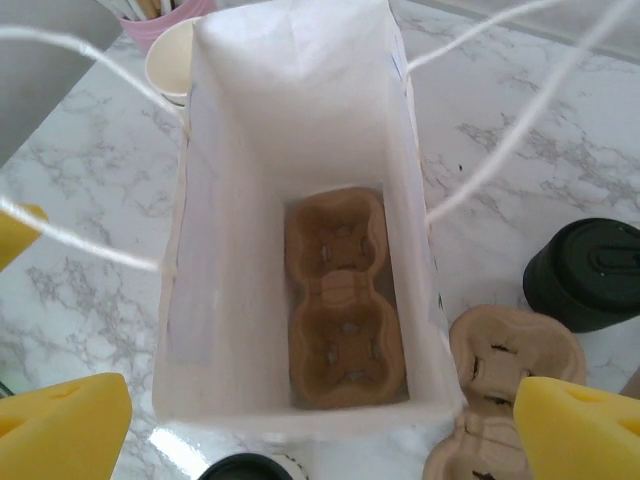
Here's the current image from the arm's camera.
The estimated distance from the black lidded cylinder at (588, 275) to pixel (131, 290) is 468 millimeters.
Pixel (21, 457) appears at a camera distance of 62 millimeters.
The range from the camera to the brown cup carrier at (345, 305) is 374 millimeters.
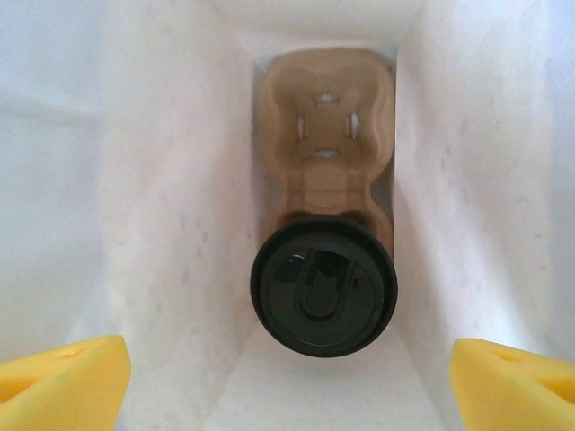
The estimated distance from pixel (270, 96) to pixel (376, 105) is 79 millimeters.
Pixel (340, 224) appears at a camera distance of 207 millimeters.
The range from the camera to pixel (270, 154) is 276 millimeters.
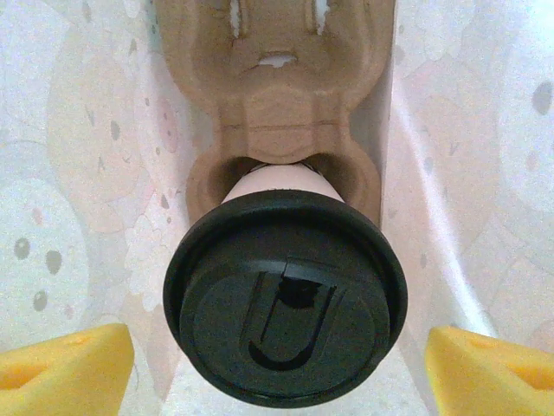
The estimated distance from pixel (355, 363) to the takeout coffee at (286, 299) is 36 millimeters.
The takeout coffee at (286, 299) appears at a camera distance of 105 millimeters.
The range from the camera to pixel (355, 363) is 115 millimeters.
